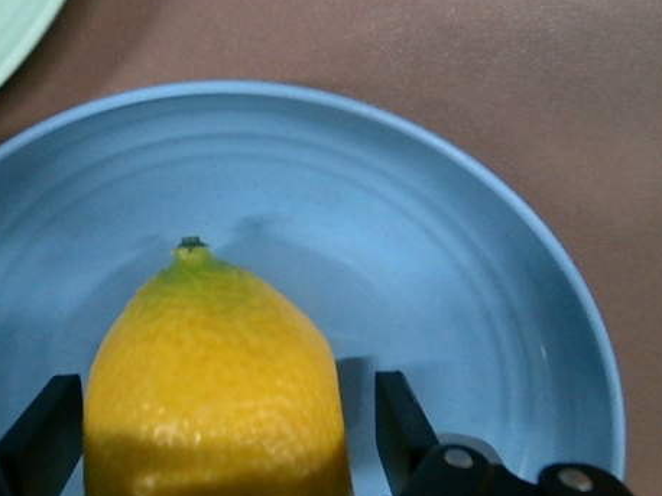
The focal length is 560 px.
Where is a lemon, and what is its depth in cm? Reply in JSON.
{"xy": [213, 395], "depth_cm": 10.2}
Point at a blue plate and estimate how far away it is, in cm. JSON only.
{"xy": [406, 223], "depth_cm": 14.2}
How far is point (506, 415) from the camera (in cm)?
15.1
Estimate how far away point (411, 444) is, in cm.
11.6
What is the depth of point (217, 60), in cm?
14.7
